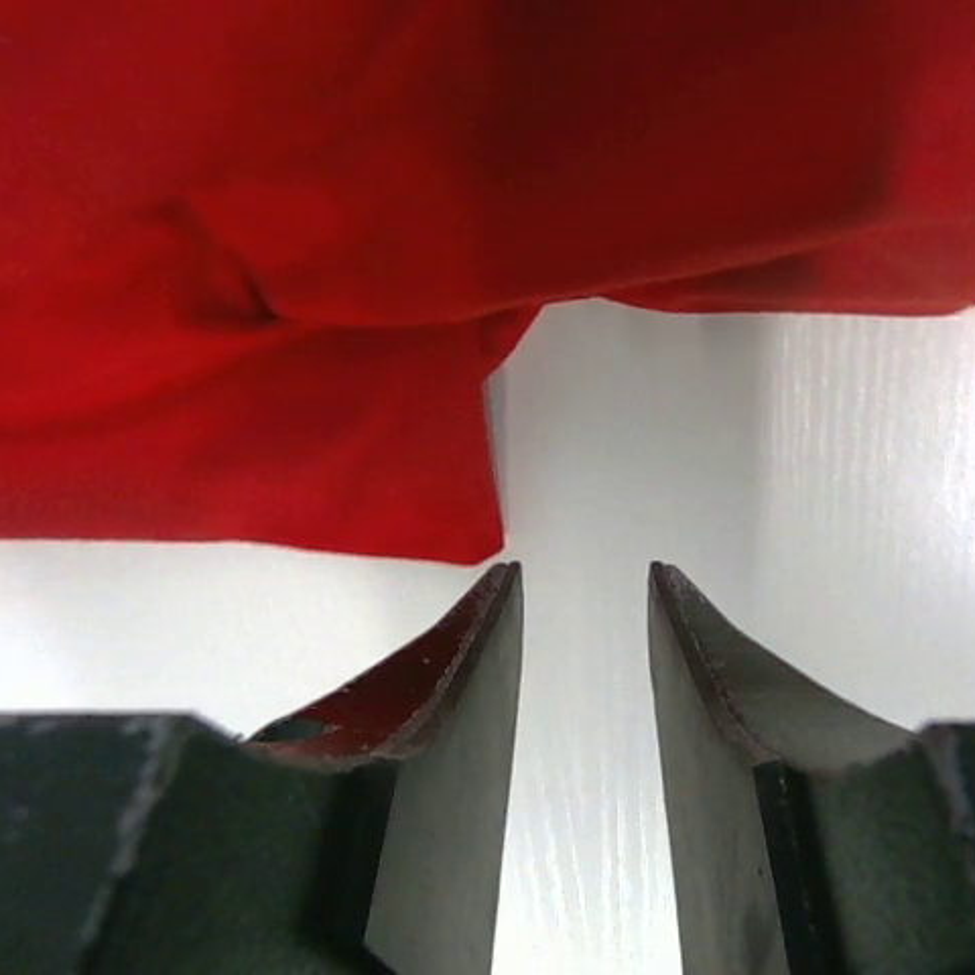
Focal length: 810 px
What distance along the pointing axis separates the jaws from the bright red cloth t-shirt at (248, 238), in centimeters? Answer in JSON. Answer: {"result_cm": 7}
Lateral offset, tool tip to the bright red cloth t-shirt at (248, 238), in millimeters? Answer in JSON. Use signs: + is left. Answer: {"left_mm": 74}
